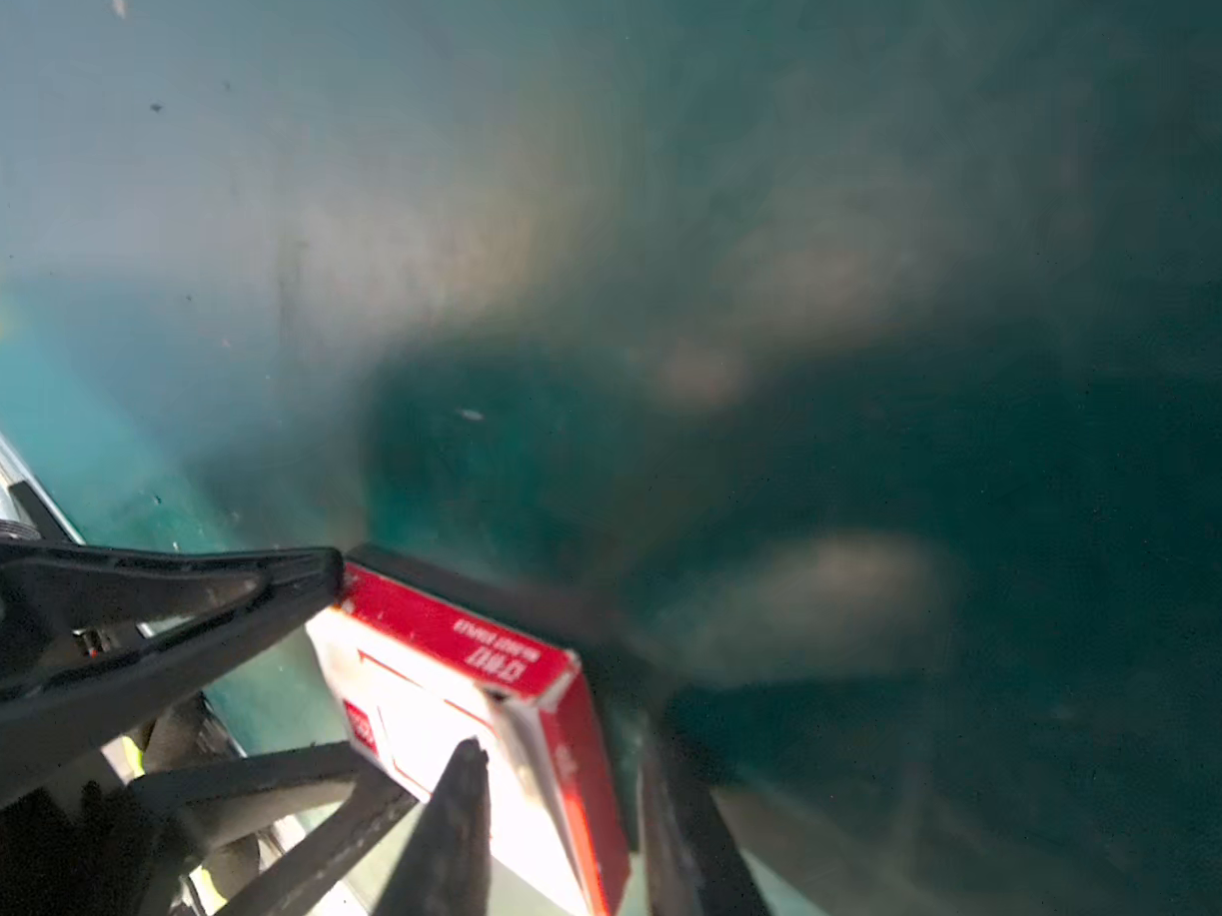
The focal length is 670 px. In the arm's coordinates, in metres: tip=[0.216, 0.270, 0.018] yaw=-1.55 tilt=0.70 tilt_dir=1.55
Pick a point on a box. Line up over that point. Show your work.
Box: pixel (433, 673)
Going straight down, the gripper lands at: (546, 770)
Gap right in the image ≈ -0.022 m
Gap up in the image ≈ 0.003 m
Image right, in the arm's axes = (cos(yaw), sin(yaw)) = (cos(-1.55), sin(-1.55)) = (0.021, -1.000)
Image up, in the arm's axes = (-sin(yaw), cos(yaw)) = (1.000, 0.021)
Move = gap right · image right + gap up · image up = -0.022 · (0.021, -1.000) + 0.003 · (1.000, 0.021) = (0.003, 0.022) m
New position = tip + move = (0.216, 0.270) + (0.003, 0.022) = (0.219, 0.292) m
Length of the move = √(0.003² + 0.022²) = 0.022 m
Lined up before moving (within 0.02 m)? 0.022 ≥ 0.02, so no
